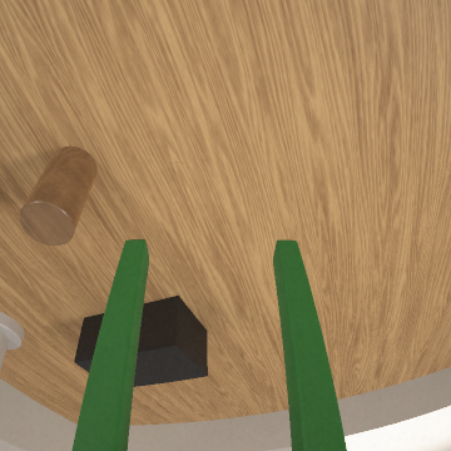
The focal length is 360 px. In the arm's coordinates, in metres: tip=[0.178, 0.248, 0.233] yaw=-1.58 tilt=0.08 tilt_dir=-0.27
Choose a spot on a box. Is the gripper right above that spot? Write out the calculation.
Box: at (160, 343)
Spot straight below the gripper: (206, 75)
Gap right in the picture ~ -0.050 m
Gap up in the picture ~ -0.257 m
Picture right, in the arm's axes = (cos(yaw), sin(yaw)) = (cos(-1.58), sin(-1.58)) = (-0.009, -1.000)
Picture up, in the arm's axes = (-sin(yaw), cos(yaw)) = (1.000, -0.009)
Move = gap right * picture right + gap up * picture up = -0.050 * (-0.009, -1.000) + (-0.257) * (1.000, -0.009) = (-0.257, 0.052) m
Target = tip + move = (0.178, 0.248) + (-0.257, 0.052) = (-0.079, 0.300) m
Length of the move = sqrt((-0.257)**2 + 0.052**2) = 0.262 m
Lined up (within 0.02 m)? 0.262 >= 0.02, so no
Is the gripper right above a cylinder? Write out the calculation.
Cylinder: at (59, 197)
Spot straight below the gripper: (206, 75)
Gap right in the picture ~ -0.100 m
Gap up in the picture ~ -0.058 m
Picture right, in the arm's axes = (cos(yaw), sin(yaw)) = (cos(-1.58), sin(-1.58)) = (-0.009, -1.000)
Picture up, in the arm's axes = (-sin(yaw), cos(yaw)) = (1.000, -0.009)
Move = gap right * picture right + gap up * picture up = -0.100 * (-0.009, -1.000) + (-0.058) * (1.000, -0.009) = (-0.057, 0.101) m
Target = tip + move = (0.178, 0.248) + (-0.057, 0.101) = (0.121, 0.349) m
Length of the move = sqrt((-0.057)**2 + 0.101**2) = 0.116 m
Lined up (within 0.02 m)? 0.116 >= 0.02, so no
